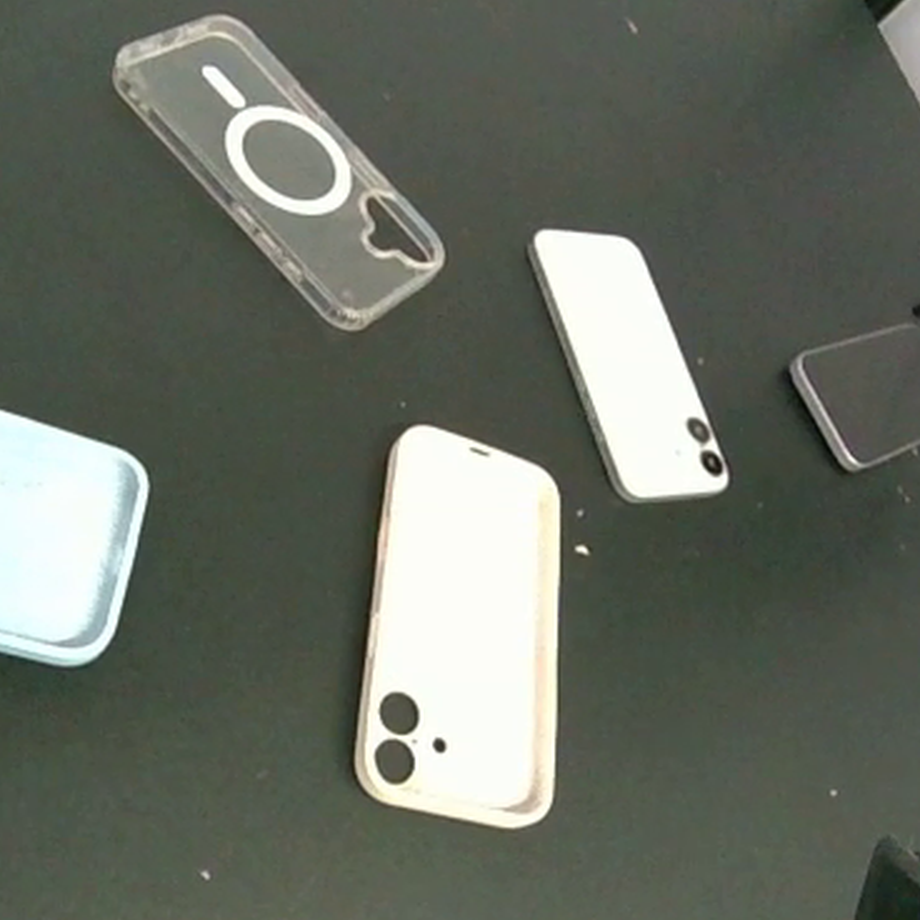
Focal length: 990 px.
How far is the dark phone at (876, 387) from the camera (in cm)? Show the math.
Physical span ≈ 7.5 cm
Opposite edges: (854, 337), (905, 451)
Span in pixels = √((905 - 854)² + (451 - 337)²) = 125 px
Distance = focal length × physical span / span in pixels = 990 × 7.5 / 125 = 59.4 cm
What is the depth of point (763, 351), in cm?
53.7
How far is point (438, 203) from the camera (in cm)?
46.2
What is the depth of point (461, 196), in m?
0.471
